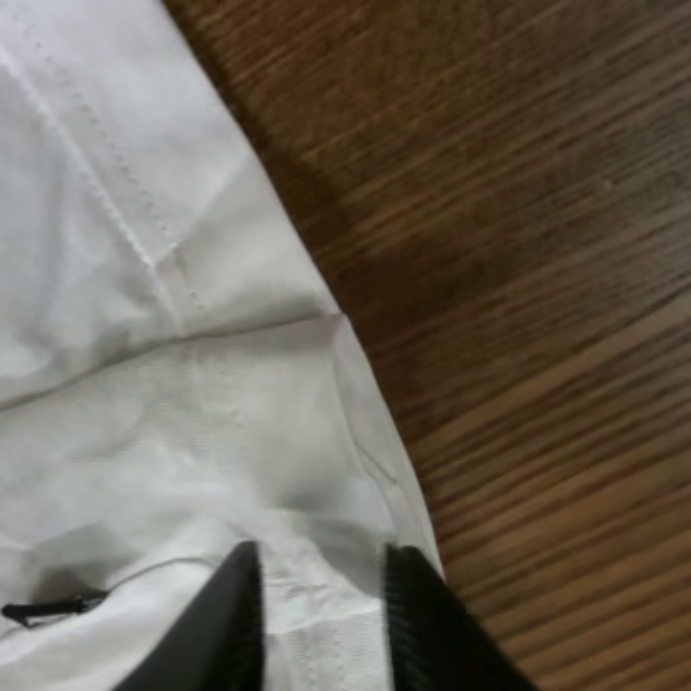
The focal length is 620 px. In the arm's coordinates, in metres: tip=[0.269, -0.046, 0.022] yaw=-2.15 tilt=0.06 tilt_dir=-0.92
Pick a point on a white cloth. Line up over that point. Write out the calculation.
White cloth: at (8, 223)
Spot straight below the gripper: (335, 488)
Error right in the picture ~ -0.054 m
Error up in the picture ~ 0.048 m
Picture right, in the arm's axes = (cos(yaw), sin(yaw)) = (cos(-2.15), sin(-2.15)) = (-0.547, -0.837)
Picture up, in the arm's axes = (-sin(yaw), cos(yaw)) = (0.837, -0.547)
Move = error right * picture right + error up * picture up = -0.054 * (-0.547, -0.837) + 0.048 * (0.837, -0.547) = (0.070, 0.019) m
Target = tip + move = (0.269, -0.046) + (0.070, 0.019) = (0.339, -0.027) m
Distance to move = sqrt(0.070**2 + 0.019**2) = 0.073 m
Lined up already (within 0.02 m)? 0.073 >= 0.02, so no
